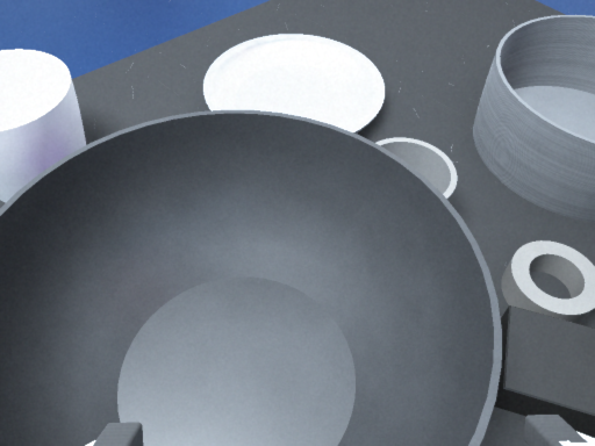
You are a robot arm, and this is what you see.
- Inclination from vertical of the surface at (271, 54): 64°
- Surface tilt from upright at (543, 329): 90°
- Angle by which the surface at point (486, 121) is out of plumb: 2°
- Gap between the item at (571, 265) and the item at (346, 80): 14 centimetres
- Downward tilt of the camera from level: 51°
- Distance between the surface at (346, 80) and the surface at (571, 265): 23 centimetres
